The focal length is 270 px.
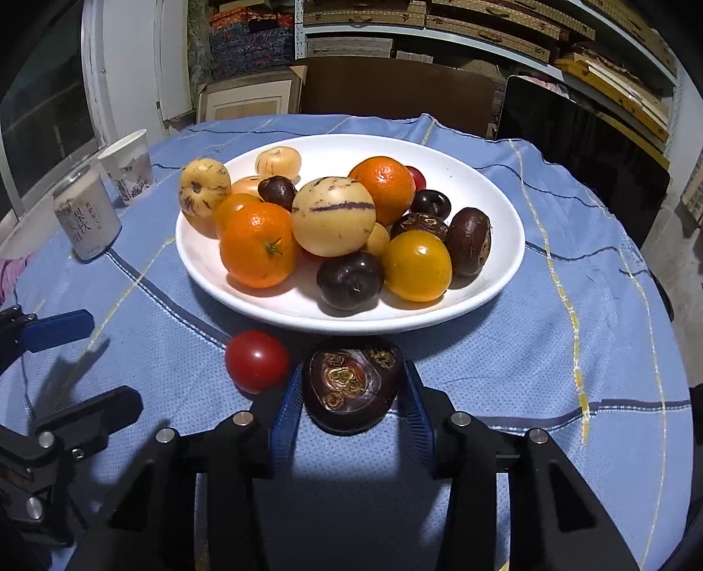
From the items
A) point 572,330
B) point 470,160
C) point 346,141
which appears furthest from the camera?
point 470,160

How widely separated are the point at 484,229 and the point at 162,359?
19.9 centimetres

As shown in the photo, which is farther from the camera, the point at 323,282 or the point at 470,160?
the point at 470,160

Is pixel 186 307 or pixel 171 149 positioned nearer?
pixel 186 307

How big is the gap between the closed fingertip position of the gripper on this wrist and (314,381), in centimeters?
2.7

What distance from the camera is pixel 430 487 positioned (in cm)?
9.5

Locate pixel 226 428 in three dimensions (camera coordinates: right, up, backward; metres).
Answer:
(-0.040, -0.040, -0.071)

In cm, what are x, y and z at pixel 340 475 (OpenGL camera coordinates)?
(-0.6, -7.6, -10.0)

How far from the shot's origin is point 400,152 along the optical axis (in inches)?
10.12

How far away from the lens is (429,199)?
17.9 centimetres

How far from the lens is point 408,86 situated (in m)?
0.854

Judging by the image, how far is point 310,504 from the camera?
0.295 ft

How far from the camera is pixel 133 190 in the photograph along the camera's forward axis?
23.4 cm

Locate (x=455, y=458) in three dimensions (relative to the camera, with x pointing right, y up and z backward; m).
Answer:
(0.030, -0.046, -0.065)

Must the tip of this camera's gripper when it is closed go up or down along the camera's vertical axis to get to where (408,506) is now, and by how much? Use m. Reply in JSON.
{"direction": "down", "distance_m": 0.053}

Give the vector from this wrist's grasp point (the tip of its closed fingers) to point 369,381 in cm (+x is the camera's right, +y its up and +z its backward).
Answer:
(0.6, 0.3, 2.2)

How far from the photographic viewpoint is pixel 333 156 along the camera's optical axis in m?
0.260

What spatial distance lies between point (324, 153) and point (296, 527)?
12.19 inches

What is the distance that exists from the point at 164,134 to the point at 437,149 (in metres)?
1.459

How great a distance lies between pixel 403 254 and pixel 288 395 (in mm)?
82

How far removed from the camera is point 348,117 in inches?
16.69

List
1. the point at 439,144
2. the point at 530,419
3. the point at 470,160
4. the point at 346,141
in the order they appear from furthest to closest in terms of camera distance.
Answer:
1. the point at 439,144
2. the point at 470,160
3. the point at 346,141
4. the point at 530,419

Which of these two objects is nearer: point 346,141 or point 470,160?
point 346,141

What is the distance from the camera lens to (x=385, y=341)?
0.121 meters

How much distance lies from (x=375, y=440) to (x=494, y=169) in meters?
0.342

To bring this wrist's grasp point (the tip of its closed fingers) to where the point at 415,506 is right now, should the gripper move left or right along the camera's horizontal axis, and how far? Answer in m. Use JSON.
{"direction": "right", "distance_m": 0.026}

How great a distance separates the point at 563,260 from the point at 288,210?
0.241m
